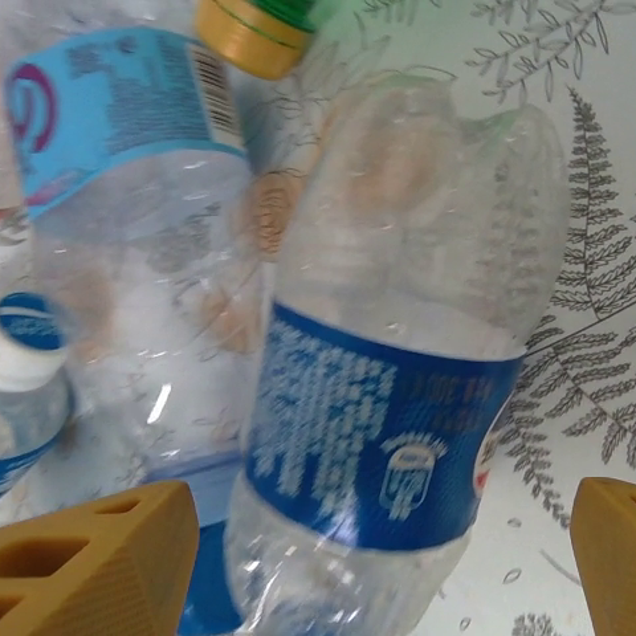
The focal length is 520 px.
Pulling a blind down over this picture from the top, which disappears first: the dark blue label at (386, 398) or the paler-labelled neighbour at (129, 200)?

The paler-labelled neighbour.

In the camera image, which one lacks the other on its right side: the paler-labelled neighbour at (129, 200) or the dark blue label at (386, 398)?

The dark blue label.

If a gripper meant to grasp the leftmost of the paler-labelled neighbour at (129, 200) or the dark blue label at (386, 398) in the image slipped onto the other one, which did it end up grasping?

The dark blue label.

